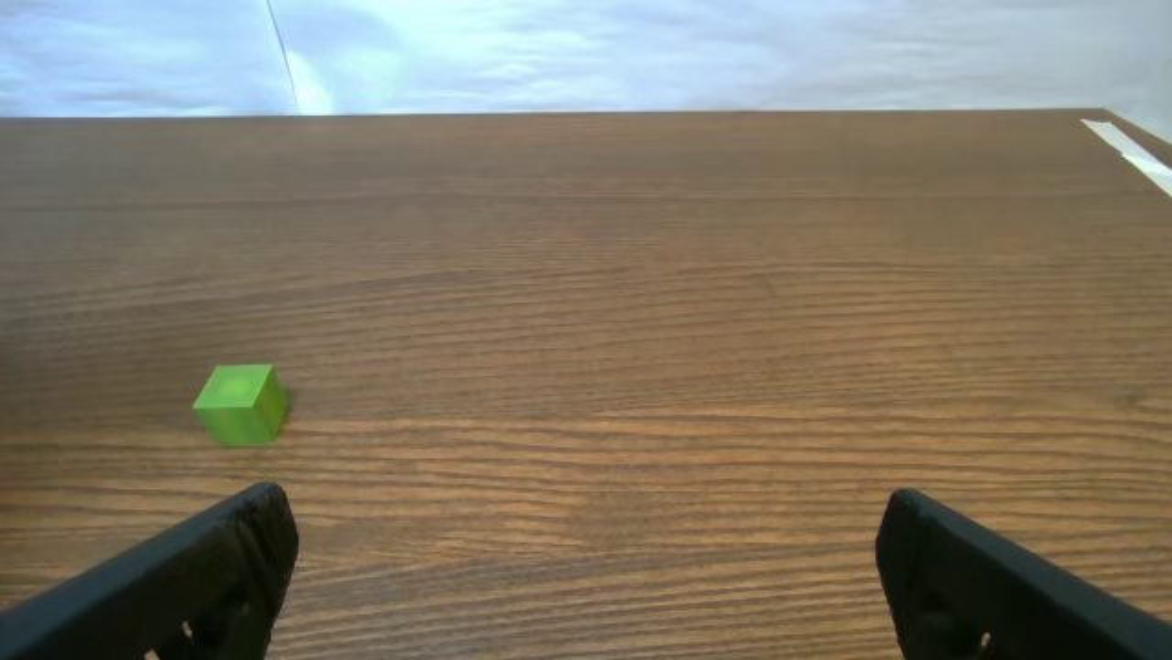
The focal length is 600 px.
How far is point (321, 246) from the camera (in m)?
0.403
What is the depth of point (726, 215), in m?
0.437
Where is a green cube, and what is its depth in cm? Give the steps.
Location: (242, 404)
Endpoints: (239, 365), (239, 444)
Span in the image = 444 - 365 = 79 px
True span: about 3.7 cm
Distance from the camera = focal length * true span / span in the image = 600 * 3.7 / 79 = 28.1 cm
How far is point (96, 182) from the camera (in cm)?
47.0
